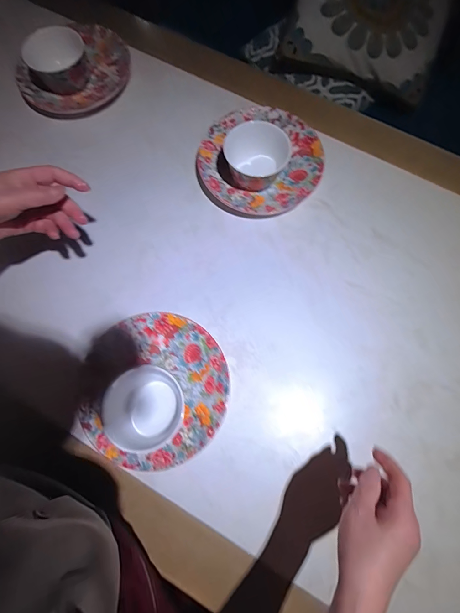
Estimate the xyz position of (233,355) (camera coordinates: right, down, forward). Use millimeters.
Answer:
(5, 74, 483)

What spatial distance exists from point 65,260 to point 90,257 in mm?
39

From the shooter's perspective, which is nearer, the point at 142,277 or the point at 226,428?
the point at 226,428

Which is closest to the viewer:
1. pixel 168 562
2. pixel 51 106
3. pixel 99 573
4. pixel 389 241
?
pixel 99 573

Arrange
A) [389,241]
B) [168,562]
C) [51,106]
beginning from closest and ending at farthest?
1. [168,562]
2. [389,241]
3. [51,106]

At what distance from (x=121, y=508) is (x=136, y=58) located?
79.0cm

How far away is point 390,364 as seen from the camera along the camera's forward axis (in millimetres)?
481

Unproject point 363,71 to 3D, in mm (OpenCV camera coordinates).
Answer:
(344, -605, 827)

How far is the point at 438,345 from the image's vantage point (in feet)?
1.60

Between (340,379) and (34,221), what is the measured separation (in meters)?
0.47

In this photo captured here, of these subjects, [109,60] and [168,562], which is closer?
[168,562]

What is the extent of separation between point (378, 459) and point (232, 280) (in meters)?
0.31

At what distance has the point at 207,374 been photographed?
0.46m

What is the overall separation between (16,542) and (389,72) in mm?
1107

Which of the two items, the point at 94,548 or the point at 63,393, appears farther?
the point at 63,393

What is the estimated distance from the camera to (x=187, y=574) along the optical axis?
41.0 centimetres

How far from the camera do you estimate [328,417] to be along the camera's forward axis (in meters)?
0.46

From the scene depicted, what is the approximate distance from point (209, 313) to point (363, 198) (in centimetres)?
31.6

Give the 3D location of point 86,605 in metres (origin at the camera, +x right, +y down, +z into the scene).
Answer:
(-0.093, 0.194, 0.208)

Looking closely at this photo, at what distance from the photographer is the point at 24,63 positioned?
602 mm

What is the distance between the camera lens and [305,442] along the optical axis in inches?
17.76

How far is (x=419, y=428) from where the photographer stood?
0.46 meters

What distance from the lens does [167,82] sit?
0.63m
